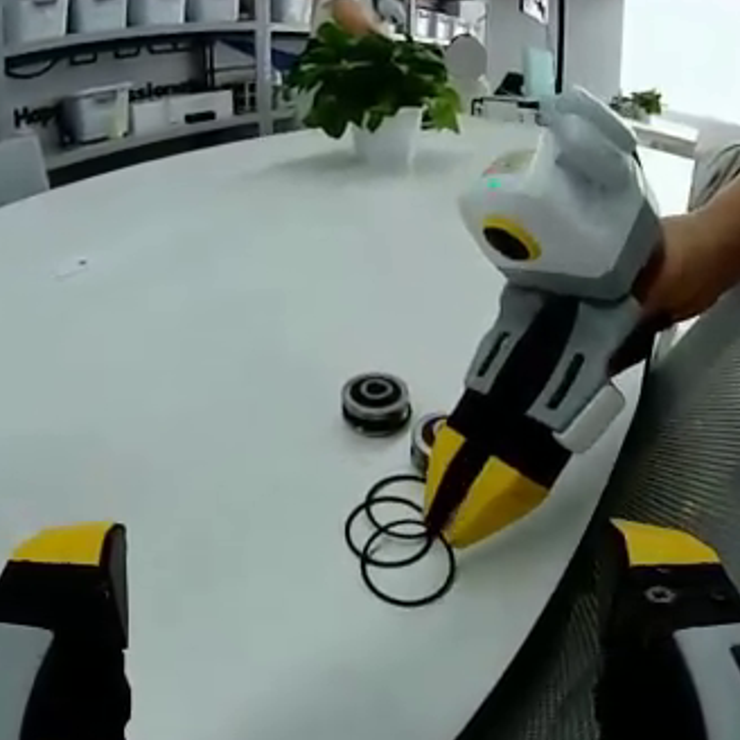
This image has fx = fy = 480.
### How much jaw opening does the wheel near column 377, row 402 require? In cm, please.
4.1

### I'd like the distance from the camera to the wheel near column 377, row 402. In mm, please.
286

